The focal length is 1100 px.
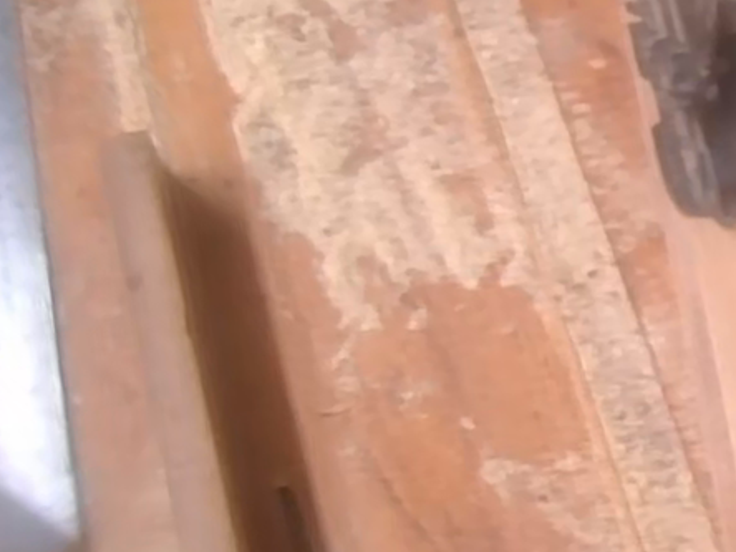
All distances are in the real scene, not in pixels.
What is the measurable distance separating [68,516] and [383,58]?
25.6 cm

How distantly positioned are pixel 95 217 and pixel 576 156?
0.744 ft

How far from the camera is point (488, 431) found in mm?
477

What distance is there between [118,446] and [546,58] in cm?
27.1

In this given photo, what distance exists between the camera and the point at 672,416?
18.95 inches

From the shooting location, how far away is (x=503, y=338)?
489 millimetres

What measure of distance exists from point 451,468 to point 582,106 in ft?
0.601

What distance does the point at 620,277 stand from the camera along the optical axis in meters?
0.500

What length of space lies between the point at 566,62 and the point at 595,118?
0.108 feet

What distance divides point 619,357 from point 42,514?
0.846ft

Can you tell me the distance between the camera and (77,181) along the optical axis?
517 millimetres

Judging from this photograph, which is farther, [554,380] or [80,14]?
[80,14]

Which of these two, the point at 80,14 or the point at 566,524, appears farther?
the point at 80,14

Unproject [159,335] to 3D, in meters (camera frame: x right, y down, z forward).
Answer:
(-0.082, 0.024, 0.435)

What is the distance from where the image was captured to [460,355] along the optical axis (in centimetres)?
48.8

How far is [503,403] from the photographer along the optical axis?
0.481 metres

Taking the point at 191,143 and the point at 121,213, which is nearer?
the point at 121,213

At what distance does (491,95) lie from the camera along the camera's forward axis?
53.1 cm

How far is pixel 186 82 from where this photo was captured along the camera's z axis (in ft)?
1.745

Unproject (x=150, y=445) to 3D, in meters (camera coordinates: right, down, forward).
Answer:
(-0.095, 0.073, 0.475)

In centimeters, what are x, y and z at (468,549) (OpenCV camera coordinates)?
(4.2, 11.5, 46.3)
